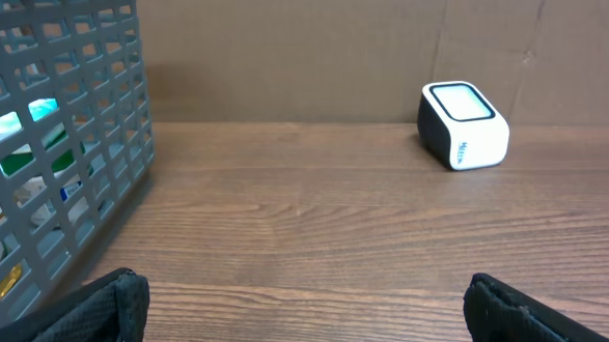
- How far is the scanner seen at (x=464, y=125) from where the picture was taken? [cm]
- 44.6 cm.
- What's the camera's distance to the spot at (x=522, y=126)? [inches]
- 23.1 in.
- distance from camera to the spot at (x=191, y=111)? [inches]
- 25.4 in.
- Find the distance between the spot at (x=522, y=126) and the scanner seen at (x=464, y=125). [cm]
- 22.1 cm.
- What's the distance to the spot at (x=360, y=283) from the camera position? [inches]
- 12.0 in.
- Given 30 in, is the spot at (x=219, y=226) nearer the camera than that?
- Yes.
